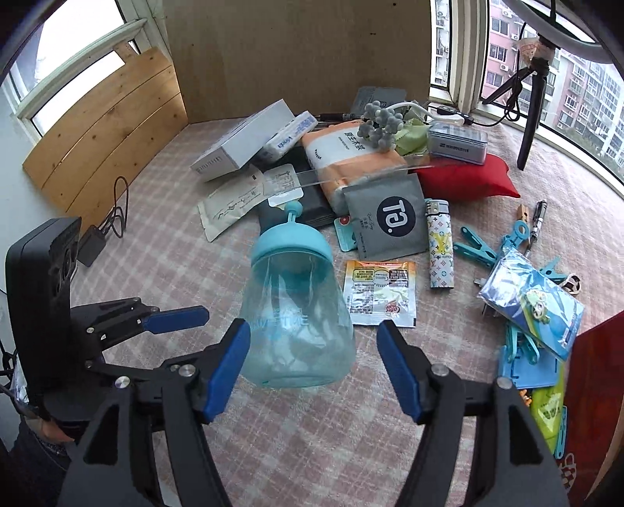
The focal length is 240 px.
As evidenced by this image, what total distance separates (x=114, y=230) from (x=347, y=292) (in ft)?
1.190

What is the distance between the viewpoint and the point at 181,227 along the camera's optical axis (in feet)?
0.934

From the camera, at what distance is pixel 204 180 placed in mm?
313

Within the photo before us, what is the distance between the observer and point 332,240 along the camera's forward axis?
9.13 inches

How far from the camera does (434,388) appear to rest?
2.58 inches

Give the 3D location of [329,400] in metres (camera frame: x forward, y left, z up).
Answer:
(0.161, -0.013, -0.107)

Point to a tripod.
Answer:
(535, 104)

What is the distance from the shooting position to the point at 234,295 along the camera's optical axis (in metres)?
0.221

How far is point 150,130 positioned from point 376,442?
2.218 ft

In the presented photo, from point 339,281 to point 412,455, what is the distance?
0.162 metres

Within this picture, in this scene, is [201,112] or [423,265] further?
[201,112]

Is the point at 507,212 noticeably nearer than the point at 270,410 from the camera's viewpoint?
No

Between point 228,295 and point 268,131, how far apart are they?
198 millimetres

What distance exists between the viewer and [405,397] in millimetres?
71

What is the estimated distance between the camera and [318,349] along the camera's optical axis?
118mm

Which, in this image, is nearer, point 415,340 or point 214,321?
point 415,340

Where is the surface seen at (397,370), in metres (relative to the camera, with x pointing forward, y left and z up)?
(0.084, -0.034, -0.044)

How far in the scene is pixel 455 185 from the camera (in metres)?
0.198
